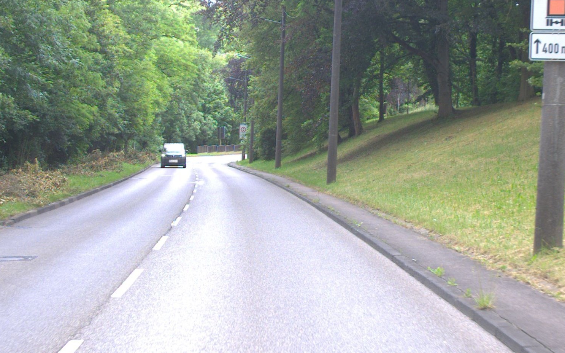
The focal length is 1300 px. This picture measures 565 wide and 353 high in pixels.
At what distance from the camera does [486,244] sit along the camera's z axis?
1822 cm

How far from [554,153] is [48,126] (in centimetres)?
2533

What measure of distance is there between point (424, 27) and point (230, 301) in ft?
164

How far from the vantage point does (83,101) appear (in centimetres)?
5756

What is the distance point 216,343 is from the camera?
33.1ft

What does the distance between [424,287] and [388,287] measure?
40 cm

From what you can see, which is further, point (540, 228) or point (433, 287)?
point (540, 228)

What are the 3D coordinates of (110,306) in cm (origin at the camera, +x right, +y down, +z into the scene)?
(-165, 124, 1249)

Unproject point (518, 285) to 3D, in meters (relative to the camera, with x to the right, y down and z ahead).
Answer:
(2.53, 1.16, 14.00)

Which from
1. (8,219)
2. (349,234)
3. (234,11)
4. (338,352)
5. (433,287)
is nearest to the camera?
(338,352)

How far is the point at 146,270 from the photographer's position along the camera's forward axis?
16194mm

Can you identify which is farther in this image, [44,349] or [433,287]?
[433,287]

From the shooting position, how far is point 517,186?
2659cm

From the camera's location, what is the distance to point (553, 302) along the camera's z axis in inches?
475

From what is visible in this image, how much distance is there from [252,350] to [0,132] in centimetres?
3420

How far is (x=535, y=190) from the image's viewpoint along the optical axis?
24.5 metres

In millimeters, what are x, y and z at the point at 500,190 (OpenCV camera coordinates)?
(4483, 283, 26753)

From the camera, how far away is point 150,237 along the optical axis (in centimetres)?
2230

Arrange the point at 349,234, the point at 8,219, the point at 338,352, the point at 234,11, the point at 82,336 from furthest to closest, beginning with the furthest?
the point at 234,11 > the point at 8,219 > the point at 349,234 > the point at 82,336 > the point at 338,352

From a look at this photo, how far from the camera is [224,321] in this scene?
457 inches

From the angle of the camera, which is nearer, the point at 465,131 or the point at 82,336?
the point at 82,336

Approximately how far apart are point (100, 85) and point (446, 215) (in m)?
36.8

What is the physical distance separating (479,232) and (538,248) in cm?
387
